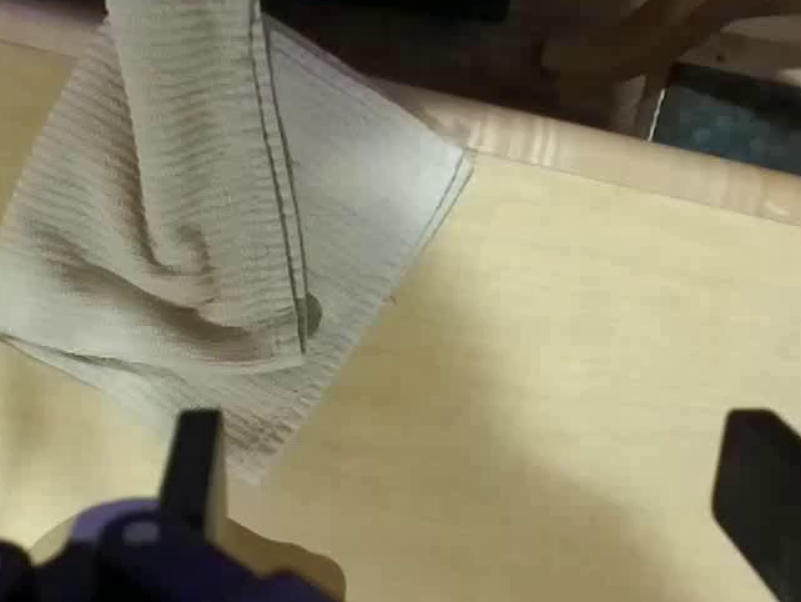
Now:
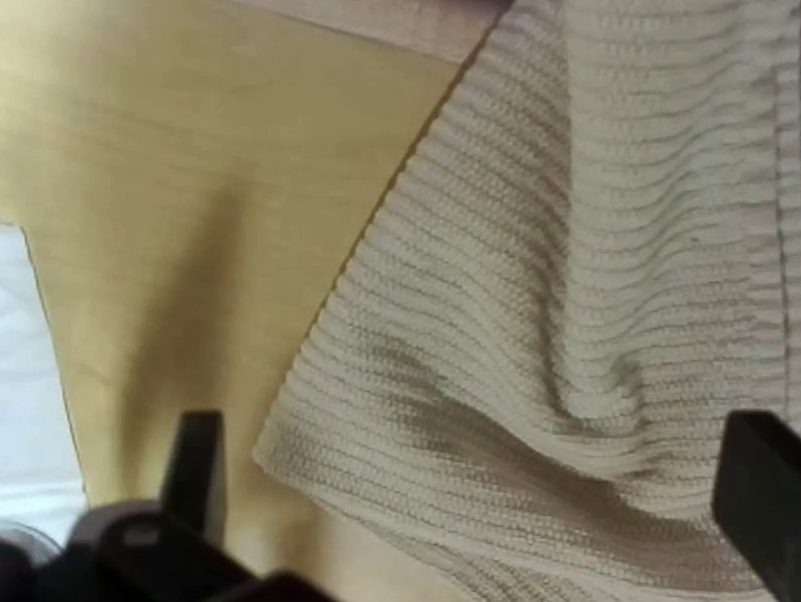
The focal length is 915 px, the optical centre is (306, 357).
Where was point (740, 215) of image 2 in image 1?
[242, 137]
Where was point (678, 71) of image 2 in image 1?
[176, 50]
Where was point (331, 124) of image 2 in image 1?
[5, 99]
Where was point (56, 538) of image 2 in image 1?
out of view
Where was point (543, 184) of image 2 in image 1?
[124, 122]
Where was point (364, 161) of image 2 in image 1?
[29, 121]
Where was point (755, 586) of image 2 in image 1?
[265, 348]
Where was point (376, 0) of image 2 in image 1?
[25, 22]
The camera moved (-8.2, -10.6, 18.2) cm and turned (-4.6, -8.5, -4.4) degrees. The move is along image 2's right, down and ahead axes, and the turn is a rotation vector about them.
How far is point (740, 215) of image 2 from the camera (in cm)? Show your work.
Match in image 1: (242, 137)
Lens distortion: small
Without the rotation = (242, 137) rotated by (4.6, 8.5, 4.4) degrees = (398, 58)
Parallax in x = 398 - 740 = -342 px
Pixels from centre = 398 - 306 = 92 px
Depth = (focal length · move right - pixels from centre · move ahead) / parallax = (915 · (-8.2) - 92 · 18.2) / (-342) = (-7503 - 1674.4) / (-342) = -9177.4 / (-342) = 26.8 cm
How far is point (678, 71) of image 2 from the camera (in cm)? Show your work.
Match in image 1: (176, 50)
Lens distortion: small
Without the rotation = (176, 50) rotated by (4.6, 8.5, 4.4) degrees = (338, -35)
Parallax in x = 338 - 678 = -340 px
Pixels from centre = 338 - 306 = 32 px
Depth = (focal length · move right - pixels from centre · move ahead) / parallax = (915 · (-8.2) - 32 · 18.2) / (-340) = (-7503 - 582.4) / (-340) = -8085.4 / (-340) = 23.8 cm
